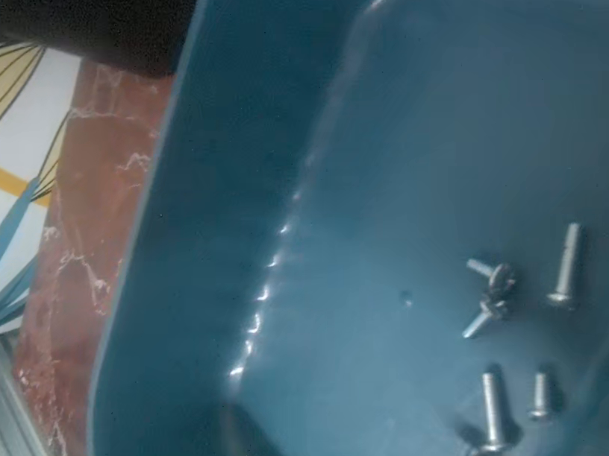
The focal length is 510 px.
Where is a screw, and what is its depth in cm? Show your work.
Pixel: (560, 296)
Edge pixels: (560, 307), (566, 228)
Size in the image = sqrt((566 - 560)^2 + (307 - 228)^2) = 79 px
Real size ≈ 2.2 cm
Distance = focal length * real size / size in the image = 510 * 2.2 / 79 = 14.2 cm
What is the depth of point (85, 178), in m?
0.365
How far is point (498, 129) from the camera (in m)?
0.166
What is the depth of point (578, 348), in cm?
14.8
